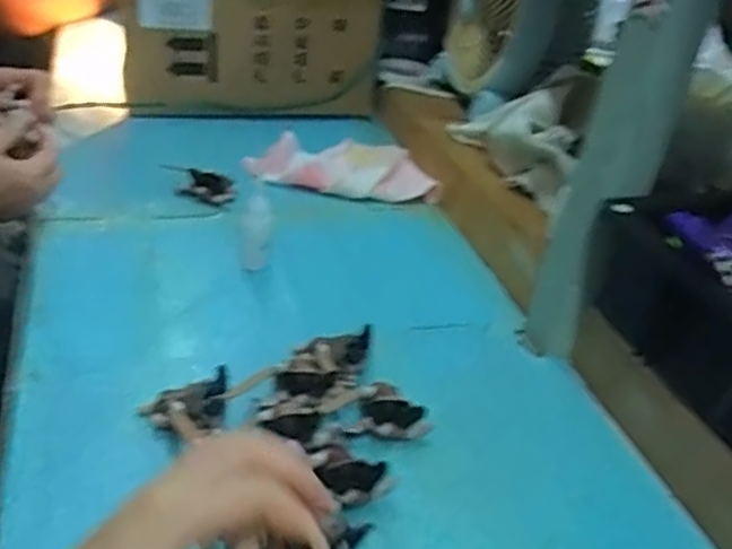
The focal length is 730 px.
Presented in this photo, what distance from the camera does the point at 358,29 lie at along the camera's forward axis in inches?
36.27

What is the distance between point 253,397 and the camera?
0.494 m

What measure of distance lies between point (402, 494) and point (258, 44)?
631mm

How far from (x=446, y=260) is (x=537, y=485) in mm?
269

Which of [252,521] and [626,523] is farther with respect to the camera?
[626,523]

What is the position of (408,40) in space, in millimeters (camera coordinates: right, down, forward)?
(61, -339, 1055)

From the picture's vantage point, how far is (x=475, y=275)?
0.694m

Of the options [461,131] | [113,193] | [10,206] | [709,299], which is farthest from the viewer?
[461,131]

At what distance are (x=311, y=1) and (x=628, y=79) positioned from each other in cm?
51.2

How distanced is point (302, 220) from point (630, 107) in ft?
1.111

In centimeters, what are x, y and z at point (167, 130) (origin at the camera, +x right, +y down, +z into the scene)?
(-24.2, -17.6, 89.0)

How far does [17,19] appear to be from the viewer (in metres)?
1.160

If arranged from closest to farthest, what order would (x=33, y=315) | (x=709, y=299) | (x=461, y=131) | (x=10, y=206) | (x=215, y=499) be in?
(x=215, y=499)
(x=709, y=299)
(x=33, y=315)
(x=10, y=206)
(x=461, y=131)

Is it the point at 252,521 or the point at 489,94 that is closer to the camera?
the point at 252,521

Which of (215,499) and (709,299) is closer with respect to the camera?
(215,499)

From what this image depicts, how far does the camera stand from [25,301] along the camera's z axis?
57.7 centimetres

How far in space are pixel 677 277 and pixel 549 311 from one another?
0.449 ft

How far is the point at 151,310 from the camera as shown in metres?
0.582

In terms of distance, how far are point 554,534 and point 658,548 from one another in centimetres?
6.5

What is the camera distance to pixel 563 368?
59.3cm

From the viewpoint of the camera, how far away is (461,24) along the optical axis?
35.06 inches

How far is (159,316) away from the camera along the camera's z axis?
57.7 cm

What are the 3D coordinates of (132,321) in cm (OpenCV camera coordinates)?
(-18.1, 3.6, 56.6)
